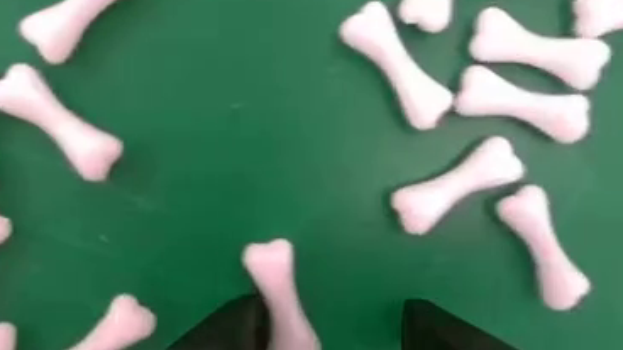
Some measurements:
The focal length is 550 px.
Does pixel (562, 31) sit beyond the 0.2 m mark from the camera?
(a) Yes
(b) No
Answer:
(b)
Camera-to-pixel (114, 46) range?
(a) 0.280 m
(b) 0.093 m
(c) 0.134 m
(d) 0.194 m
Answer:
(b)
What depth would a depth sensor at the camera report for pixel (48, 153)?
(a) 0.092 m
(b) 0.192 m
Answer:
(a)
Give me the depth of pixel (501, 293).
(a) 0.050 m
(b) 0.011 m
(c) 0.024 m
(d) 0.105 m
Answer:
(d)
Less than 0.15 m between the lens and pixel (522, 269)?
(a) No
(b) Yes
Answer:
(b)
Estimate the distance from the camera to pixel (207, 16).
(a) 0.276 m
(b) 0.162 m
(c) 0.095 m
Answer:
(c)
Estimate how far from the lens pixel (239, 131) is.
(a) 0.291 m
(b) 0.506 m
(c) 0.096 m
(d) 0.167 m
Answer:
(c)
what is distance between pixel (207, 16) and pixel (562, 31)
(a) 0.043 m
(b) 0.064 m
Answer:
(b)
